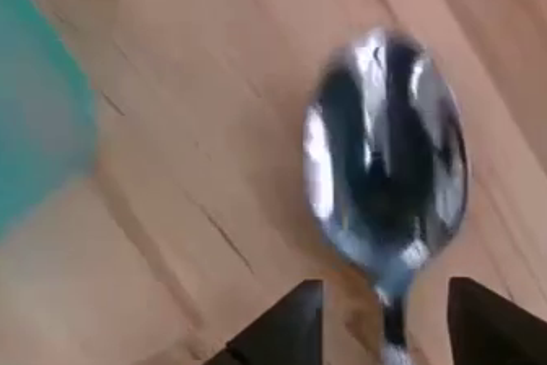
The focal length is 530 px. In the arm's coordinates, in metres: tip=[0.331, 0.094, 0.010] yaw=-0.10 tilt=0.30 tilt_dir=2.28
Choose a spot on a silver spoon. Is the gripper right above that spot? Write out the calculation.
Silver spoon: at (385, 150)
Where the gripper would land: (396, 287)
Error right in the image ≈ -0.003 m
Error up in the image ≈ 0.031 m
Image right, in the arm's axes = (cos(yaw), sin(yaw)) = (cos(-0.10), sin(-0.10)) = (0.995, -0.100)
Image up, in the arm's axes = (-sin(yaw), cos(yaw)) = (0.100, 0.995)
Move = error right × image right + error up × image up = -0.003 × (0.995, -0.100) + 0.031 × (0.100, 0.995) = (0.000, 0.031) m
New position = tip + move = (0.331, 0.094) + (0.000, 0.031) = (0.331, 0.125) m
Length of the move = √(0.000² + 0.031²) = 0.031 m
Lined up (within 0.02 m)? 0.031 ≥ 0.02, so no
